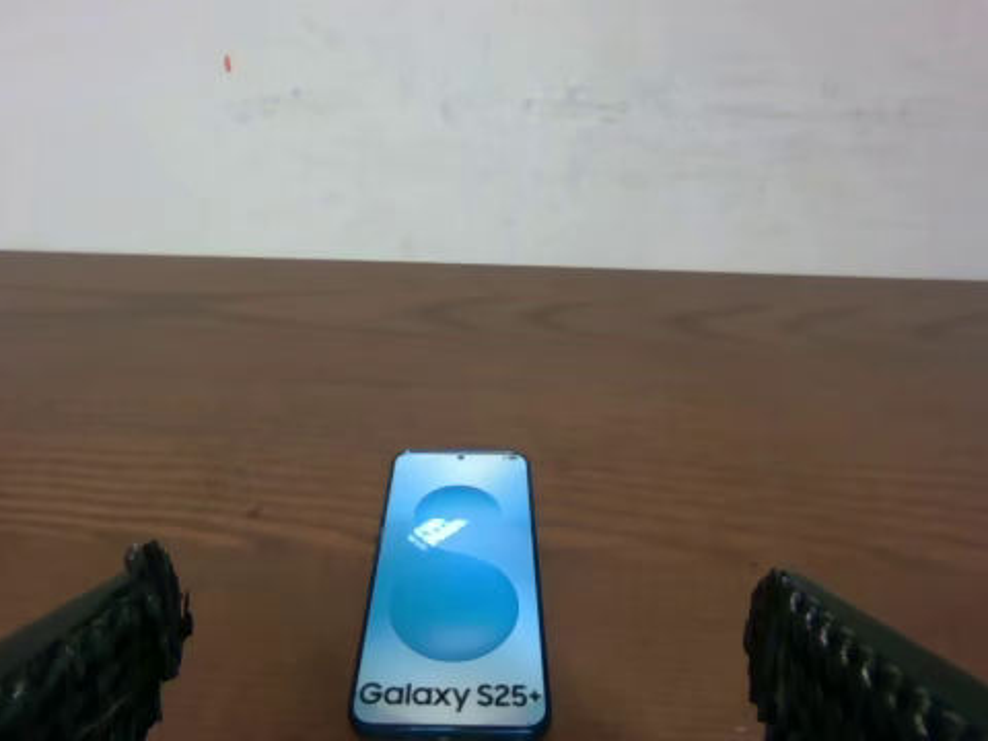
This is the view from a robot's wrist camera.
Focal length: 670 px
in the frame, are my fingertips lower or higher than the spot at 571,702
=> Higher.
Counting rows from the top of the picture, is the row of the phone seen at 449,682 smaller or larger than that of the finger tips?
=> Larger.
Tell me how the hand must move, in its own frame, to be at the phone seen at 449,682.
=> 0.6 cm to the left, 14.6 cm down, 10.5 cm forward.
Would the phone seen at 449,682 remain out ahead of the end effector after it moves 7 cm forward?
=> Yes.
